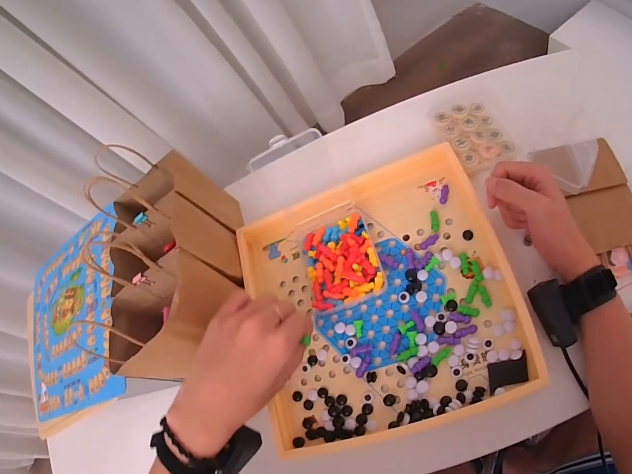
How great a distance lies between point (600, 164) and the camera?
13.34 inches

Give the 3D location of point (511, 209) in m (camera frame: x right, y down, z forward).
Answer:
(0.205, -0.034, 0.335)

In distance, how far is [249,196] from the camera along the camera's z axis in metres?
0.536

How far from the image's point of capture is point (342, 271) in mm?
413

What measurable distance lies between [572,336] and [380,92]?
51.37 inches

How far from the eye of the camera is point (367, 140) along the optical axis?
19.31 inches

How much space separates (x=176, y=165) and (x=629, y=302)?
558 mm

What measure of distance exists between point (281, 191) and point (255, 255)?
103 millimetres

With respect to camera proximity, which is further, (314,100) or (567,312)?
(314,100)

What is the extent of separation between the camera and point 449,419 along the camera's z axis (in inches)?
11.70

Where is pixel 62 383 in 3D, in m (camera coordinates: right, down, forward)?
(-0.377, 0.200, 0.390)

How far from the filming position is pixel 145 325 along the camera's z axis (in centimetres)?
39.0

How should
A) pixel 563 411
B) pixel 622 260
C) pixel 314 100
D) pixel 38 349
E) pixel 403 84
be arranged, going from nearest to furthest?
pixel 563 411
pixel 622 260
pixel 38 349
pixel 314 100
pixel 403 84

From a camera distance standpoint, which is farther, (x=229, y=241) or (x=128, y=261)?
(x=229, y=241)

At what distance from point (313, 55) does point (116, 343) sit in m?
0.863

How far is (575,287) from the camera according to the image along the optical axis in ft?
0.901

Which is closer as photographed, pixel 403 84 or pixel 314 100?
pixel 314 100

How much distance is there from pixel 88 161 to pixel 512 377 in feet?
3.007

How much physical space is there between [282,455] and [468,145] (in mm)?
427

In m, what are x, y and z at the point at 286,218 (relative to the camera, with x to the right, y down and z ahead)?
(-0.039, -0.025, 0.472)

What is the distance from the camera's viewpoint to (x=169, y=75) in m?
0.713

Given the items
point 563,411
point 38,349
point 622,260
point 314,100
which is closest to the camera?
point 563,411

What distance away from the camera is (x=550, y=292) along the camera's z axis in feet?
0.956
